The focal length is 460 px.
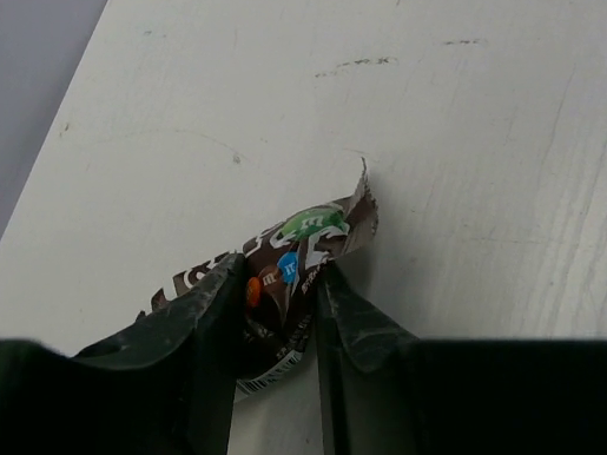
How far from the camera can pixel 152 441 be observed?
0.062 meters

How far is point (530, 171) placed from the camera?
135 mm

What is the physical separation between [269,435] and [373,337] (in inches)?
3.58

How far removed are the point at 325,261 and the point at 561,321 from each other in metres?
0.063

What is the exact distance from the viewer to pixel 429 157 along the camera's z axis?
153 mm

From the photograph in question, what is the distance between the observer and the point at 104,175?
25.3cm

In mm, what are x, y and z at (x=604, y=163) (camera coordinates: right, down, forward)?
(82, -17, 125)

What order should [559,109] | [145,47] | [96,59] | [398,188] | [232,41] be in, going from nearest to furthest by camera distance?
[559,109] < [398,188] < [232,41] < [145,47] < [96,59]

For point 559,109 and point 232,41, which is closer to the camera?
point 559,109

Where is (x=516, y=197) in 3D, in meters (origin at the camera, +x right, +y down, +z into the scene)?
(0.062, -0.009, 0.135)

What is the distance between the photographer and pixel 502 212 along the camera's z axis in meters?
0.136

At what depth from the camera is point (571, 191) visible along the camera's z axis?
0.420ft

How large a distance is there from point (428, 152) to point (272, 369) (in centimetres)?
8.5

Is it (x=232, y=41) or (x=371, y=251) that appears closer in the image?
(x=371, y=251)

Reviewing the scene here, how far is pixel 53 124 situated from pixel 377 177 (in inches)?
9.63

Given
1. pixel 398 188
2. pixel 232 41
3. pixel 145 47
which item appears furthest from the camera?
pixel 145 47

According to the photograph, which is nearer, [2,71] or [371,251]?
[371,251]

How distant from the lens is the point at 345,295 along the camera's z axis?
0.107 meters

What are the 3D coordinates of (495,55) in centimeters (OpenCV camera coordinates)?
(6.3, -5.6, 15.1)

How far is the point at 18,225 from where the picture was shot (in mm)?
288

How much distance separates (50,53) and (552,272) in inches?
12.74

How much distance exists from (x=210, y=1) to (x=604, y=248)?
223 millimetres

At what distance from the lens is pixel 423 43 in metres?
0.168
